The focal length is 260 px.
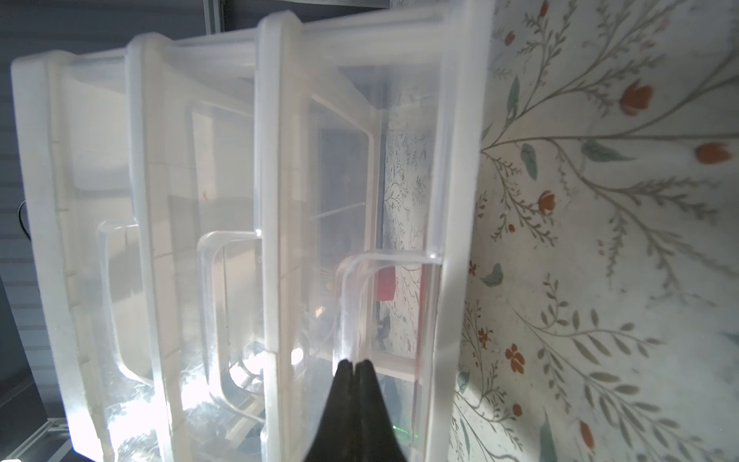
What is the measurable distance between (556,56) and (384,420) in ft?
0.556

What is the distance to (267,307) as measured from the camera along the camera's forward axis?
99mm

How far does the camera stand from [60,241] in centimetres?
13.0

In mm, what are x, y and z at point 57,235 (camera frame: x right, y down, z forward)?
(-150, 4, 129)

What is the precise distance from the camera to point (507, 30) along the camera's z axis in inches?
6.55

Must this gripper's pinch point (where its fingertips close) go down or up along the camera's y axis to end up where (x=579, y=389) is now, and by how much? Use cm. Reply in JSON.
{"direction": "down", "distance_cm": 1.9}

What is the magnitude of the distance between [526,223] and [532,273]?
2.7cm

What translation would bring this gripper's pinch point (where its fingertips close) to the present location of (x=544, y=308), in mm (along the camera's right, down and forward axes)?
(100, -10, 44)

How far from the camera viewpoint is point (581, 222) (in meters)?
0.118

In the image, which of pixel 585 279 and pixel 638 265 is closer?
pixel 638 265

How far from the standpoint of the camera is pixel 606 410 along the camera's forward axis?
4.24 inches

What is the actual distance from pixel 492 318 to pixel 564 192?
0.098m

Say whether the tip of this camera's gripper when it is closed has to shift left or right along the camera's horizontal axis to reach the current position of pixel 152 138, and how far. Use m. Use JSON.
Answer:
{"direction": "left", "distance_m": 0.084}

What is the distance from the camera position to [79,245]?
13.5 cm

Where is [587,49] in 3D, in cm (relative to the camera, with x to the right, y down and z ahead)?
(10.1, -7.3, 11.4)

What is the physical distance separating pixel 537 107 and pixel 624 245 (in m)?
0.080

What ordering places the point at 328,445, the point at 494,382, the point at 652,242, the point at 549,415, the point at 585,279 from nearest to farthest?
the point at 328,445, the point at 652,242, the point at 585,279, the point at 549,415, the point at 494,382

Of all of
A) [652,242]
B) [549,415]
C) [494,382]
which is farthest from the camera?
[494,382]

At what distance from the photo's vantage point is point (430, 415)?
0.089m

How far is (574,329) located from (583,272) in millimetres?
27

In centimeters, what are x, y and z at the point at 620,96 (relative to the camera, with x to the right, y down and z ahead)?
(10.3, -4.8, 10.1)

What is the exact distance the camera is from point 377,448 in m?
0.059

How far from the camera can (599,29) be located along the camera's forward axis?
109 mm

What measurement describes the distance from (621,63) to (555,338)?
0.384ft

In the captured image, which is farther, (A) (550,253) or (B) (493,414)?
(B) (493,414)

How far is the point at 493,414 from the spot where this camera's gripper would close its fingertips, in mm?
153

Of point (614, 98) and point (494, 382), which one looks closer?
point (614, 98)
